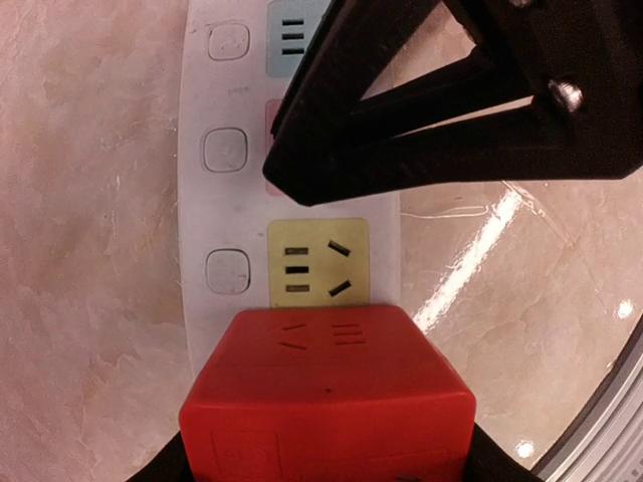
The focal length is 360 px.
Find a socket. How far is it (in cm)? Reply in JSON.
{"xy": [317, 256], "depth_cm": 11.7}
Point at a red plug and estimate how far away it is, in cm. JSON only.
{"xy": [323, 394], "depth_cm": 6.3}
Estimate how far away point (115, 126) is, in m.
0.142
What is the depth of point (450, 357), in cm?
15.4
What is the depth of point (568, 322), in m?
0.156
